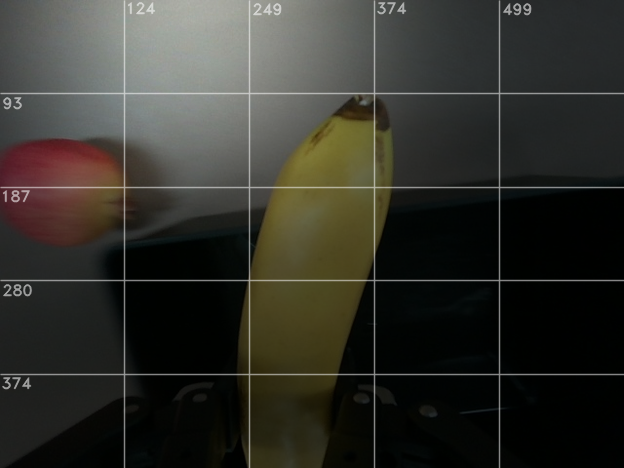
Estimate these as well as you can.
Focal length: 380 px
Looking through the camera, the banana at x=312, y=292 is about 11.3 cm away.
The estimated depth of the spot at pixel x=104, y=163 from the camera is 25.9 cm.
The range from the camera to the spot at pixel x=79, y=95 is 28.6 cm.
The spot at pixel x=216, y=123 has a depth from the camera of 29.1 cm.
